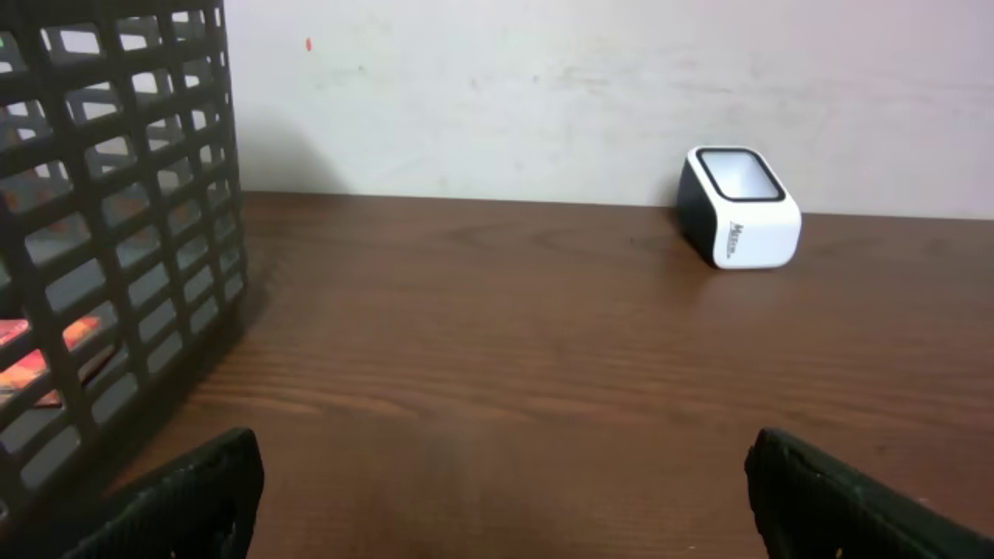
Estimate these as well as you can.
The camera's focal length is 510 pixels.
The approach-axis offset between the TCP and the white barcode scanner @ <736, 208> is 15 in.
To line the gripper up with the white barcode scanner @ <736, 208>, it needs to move 9 in right.
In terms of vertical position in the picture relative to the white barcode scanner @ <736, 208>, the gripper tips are further down.
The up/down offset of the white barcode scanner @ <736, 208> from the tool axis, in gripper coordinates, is 3 in down.
